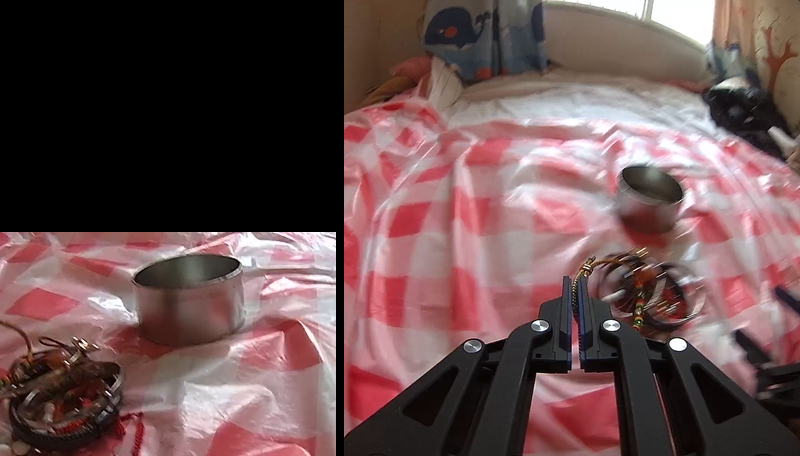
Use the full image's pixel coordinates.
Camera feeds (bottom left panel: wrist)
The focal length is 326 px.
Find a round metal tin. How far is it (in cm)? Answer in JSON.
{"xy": [189, 305], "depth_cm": 24.2}
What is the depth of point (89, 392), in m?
0.201
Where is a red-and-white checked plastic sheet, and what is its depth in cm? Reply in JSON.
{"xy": [309, 419], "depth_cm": 17.8}
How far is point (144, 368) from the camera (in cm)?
22.7
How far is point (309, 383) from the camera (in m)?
0.202
